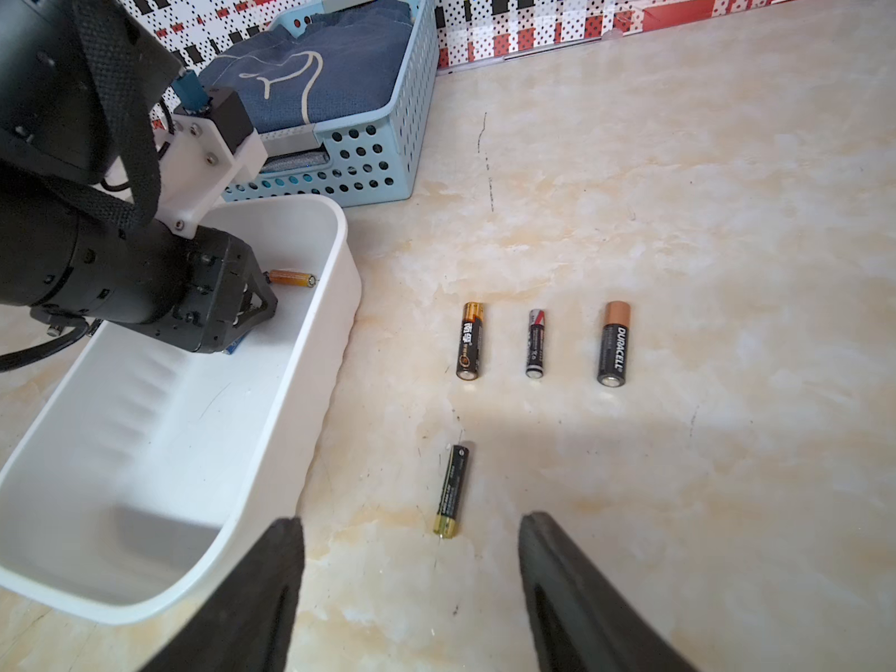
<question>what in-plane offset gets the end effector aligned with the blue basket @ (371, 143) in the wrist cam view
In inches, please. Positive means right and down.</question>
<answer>[-1.3, -3.1]</answer>
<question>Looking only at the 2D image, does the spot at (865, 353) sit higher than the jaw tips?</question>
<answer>yes</answer>
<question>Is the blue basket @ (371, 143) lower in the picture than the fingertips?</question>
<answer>no</answer>
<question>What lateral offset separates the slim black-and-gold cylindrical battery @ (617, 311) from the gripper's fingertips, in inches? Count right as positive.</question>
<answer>+5.0</answer>
